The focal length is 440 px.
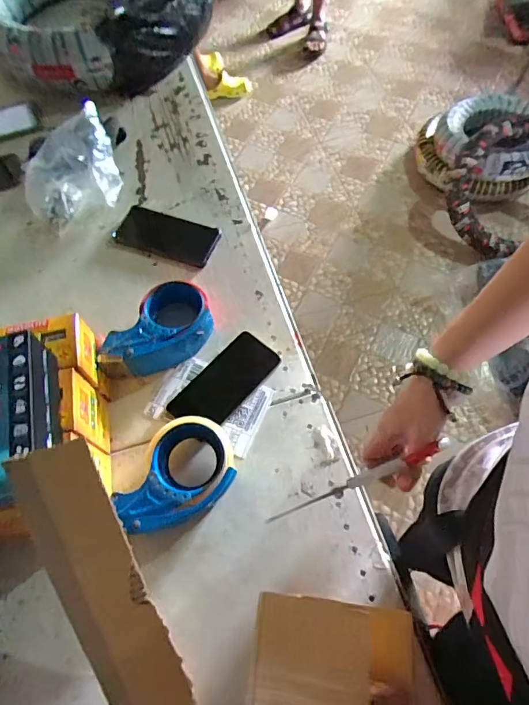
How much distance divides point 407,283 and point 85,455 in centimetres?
141.1

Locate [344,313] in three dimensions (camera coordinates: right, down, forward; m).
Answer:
(0.285, -0.141, 1.569)

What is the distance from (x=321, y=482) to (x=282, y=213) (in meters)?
1.445

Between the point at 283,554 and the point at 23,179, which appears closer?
the point at 283,554

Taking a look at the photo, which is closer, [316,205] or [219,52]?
[316,205]

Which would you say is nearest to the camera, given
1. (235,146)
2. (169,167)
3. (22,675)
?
(22,675)

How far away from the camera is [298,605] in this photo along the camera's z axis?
1.358 ft

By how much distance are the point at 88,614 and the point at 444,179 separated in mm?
1792

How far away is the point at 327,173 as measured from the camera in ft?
6.194

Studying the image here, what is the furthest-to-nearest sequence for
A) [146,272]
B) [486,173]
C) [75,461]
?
[486,173] > [146,272] > [75,461]

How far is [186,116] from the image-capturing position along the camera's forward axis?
851mm

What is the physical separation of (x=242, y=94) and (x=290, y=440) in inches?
78.02

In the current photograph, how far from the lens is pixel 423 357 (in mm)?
429

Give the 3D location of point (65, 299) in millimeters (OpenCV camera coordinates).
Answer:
(-305, -82, 674)

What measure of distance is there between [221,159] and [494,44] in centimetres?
225.3

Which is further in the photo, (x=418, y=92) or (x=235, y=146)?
(x=418, y=92)

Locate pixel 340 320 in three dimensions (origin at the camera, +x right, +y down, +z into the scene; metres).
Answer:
(0.271, -0.113, 1.555)

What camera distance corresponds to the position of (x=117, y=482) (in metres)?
0.536

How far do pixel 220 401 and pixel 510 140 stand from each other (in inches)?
58.35

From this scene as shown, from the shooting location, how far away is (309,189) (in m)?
1.845

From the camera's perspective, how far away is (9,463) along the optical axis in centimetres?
36.3

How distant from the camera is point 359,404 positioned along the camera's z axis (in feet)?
4.593

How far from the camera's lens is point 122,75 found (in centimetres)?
85.1
